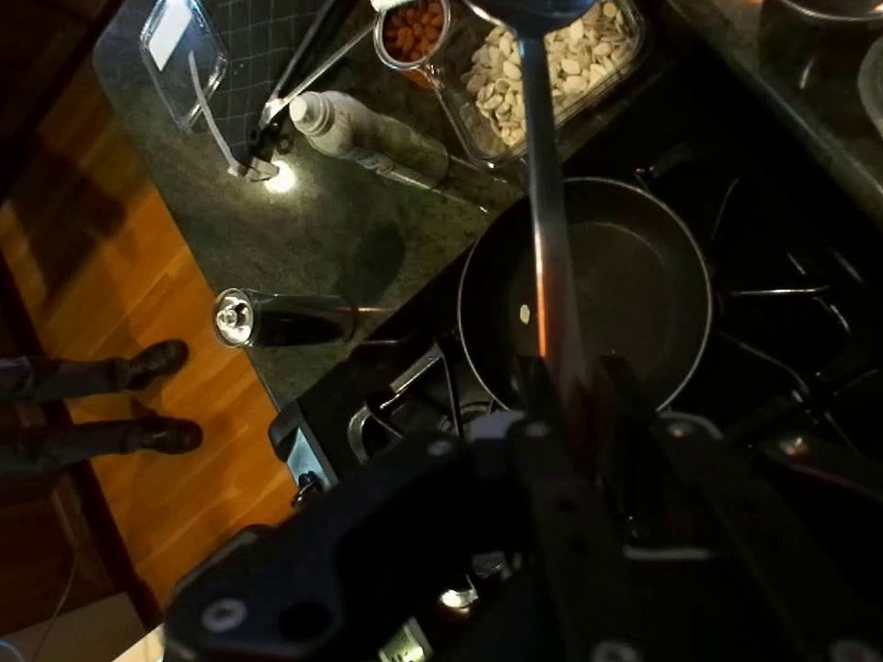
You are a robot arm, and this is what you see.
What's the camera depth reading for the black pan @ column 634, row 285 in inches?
21.3 inches
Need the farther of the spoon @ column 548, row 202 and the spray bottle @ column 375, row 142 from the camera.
the spray bottle
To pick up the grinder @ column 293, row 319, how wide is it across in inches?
2.0 inches
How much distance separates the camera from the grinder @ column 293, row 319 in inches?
26.2 inches
